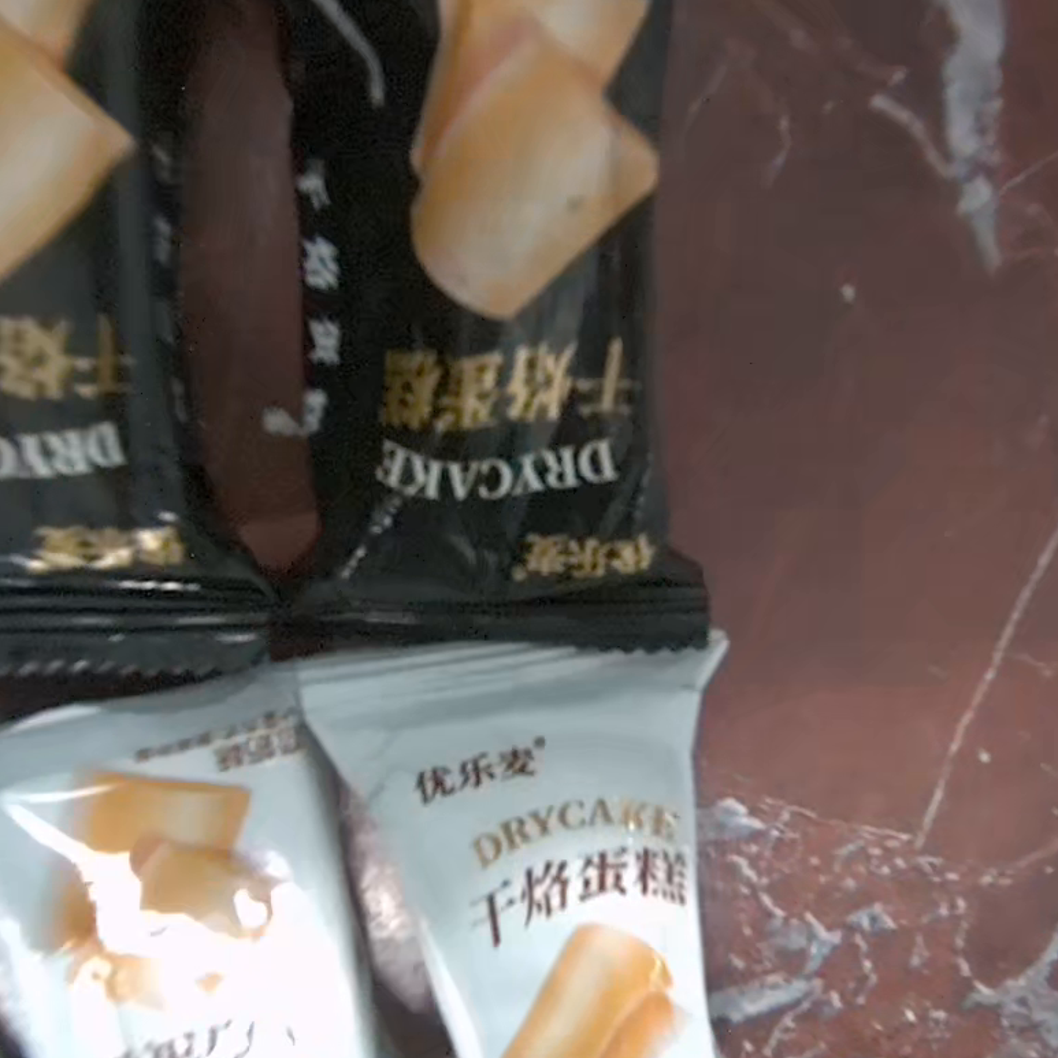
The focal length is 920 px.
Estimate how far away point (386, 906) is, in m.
0.132
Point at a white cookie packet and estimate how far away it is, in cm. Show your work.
Position in the image: (122, 835)
Edges: (7, 1029), (356, 924)
Size in pixels = √((356 - 7)² + (1029 - 924)²) = 364 px
True size ≈ 4.5 cm
Depth = focal length × true size / size in pixels = 920 × 4.5 / 364 = 11.4 cm
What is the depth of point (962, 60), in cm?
12.1
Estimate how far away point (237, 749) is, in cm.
11.2
